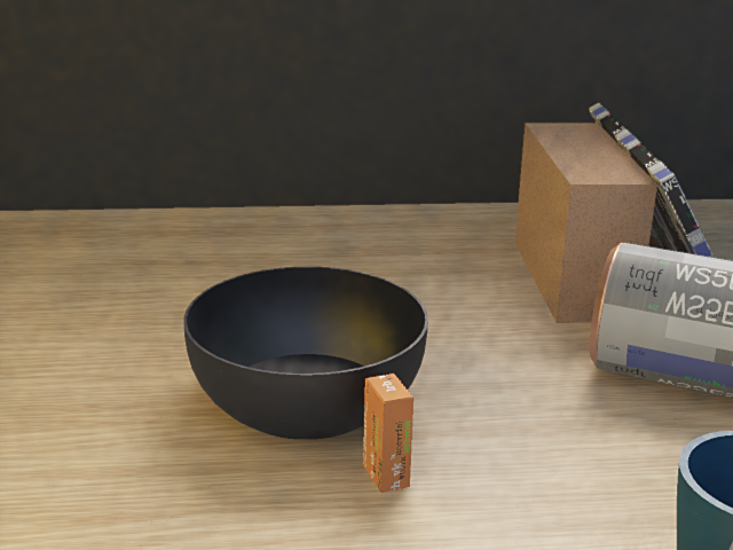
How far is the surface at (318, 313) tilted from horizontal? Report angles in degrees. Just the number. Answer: 67
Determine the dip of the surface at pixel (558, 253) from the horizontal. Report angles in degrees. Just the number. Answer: 89
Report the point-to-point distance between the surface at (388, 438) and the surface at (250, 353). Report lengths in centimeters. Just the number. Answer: 14.3
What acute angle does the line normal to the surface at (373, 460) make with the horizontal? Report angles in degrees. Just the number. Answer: 0
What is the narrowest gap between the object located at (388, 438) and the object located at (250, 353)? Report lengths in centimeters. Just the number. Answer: 0.6
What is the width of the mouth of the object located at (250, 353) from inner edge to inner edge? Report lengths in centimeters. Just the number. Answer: 12.5
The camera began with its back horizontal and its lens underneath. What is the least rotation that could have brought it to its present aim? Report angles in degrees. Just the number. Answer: 66
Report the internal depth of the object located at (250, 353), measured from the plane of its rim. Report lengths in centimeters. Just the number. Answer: 4.7
